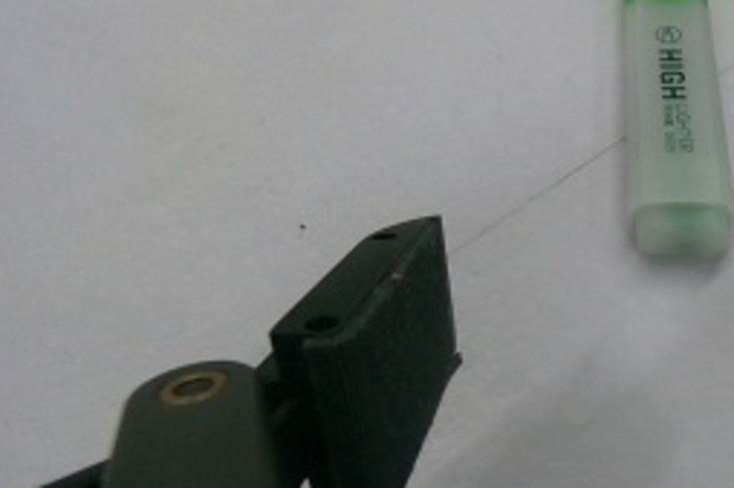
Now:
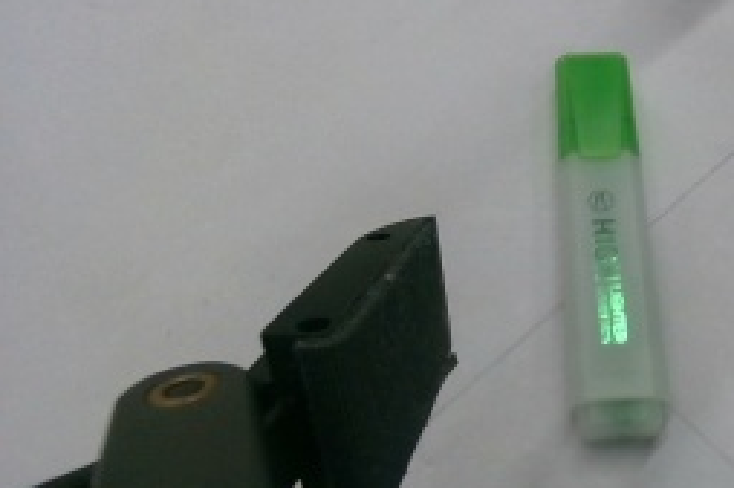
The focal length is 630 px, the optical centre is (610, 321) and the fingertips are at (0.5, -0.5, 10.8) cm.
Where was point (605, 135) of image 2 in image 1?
out of view
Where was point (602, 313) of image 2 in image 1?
[666, 129]
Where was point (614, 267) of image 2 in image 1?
[679, 89]
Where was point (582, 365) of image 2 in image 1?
[642, 176]
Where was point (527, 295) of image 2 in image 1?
[587, 130]
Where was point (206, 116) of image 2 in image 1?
out of view
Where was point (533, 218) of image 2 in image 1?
[595, 64]
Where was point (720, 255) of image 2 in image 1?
out of view
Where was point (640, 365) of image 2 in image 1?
[706, 173]
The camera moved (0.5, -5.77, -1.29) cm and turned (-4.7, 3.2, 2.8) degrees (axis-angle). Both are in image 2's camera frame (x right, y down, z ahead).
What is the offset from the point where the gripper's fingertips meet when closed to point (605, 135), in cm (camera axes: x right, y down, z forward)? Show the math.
Match in image 1: out of view, so can't triangulate
Depth by eye: about 18.3 cm
Right of the camera = (x - centre x) * depth / focal length = (605 - 610) * 18.3 / 630 = -0.1 cm
Down from the camera = (y - centre y) * depth / focal length = (135 - 321) * 18.3 / 630 = -5.4 cm
Offset = (right, down, depth) - fingertips = (-0.1, -5.4, 18.3) - (0.5, -0.5, 10.8) = (-0.6, -4.9, 7.5) cm
Would the fingertips close on that exact spot? no
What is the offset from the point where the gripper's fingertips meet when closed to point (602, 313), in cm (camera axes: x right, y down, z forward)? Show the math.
Match in image 1: (666, 129)
Lens distortion: small
Corrected for the turn = (666, 129) rotated by (4.7, -3.2, -2.8) degrees = (621, 70)
Disparity in y = 70 - 313 = -243 px
Pixels from centre = 70 - 321 = -251 px
Depth = (focal length * move down - pixels from centre * move ahead) / disparity = (630 * (-5.77) - (-251) * (-1.29)) / (-243) = (-3635.1 - 323.79) / (-243) = -3958.89 / (-243) = 16.3 cm
Right of the camera = (x - centre x) * depth / focal length = (602 - 610) * 16.3 / 630 = -0.2 cm
Down from the camera = (y - centre y) * depth / focal length = (313 - 321) * 16.3 / 630 = -0.2 cm
Offset = (right, down, depth) - fingertips = (-0.2, -0.2, 16.3) - (0.5, -0.5, 10.8) = (-0.7, 0.3, 5.5) cm
Would the fingertips close on that exact spot? no
